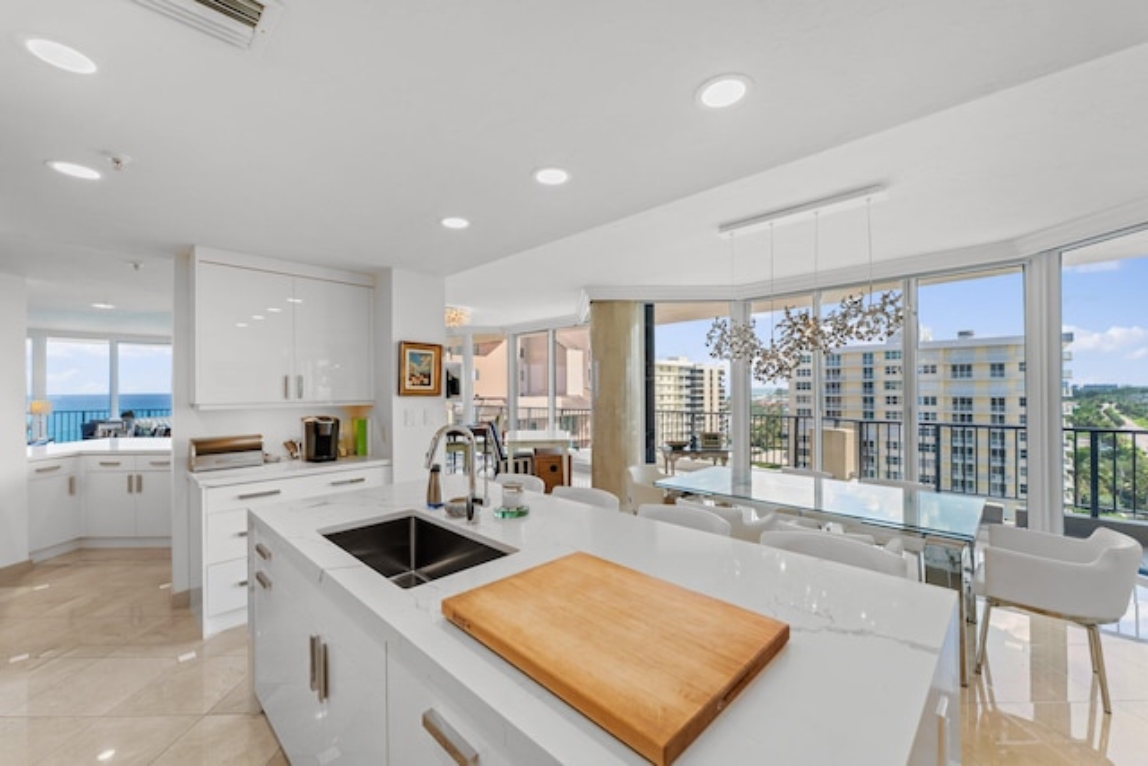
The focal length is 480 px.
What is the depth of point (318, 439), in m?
3.25
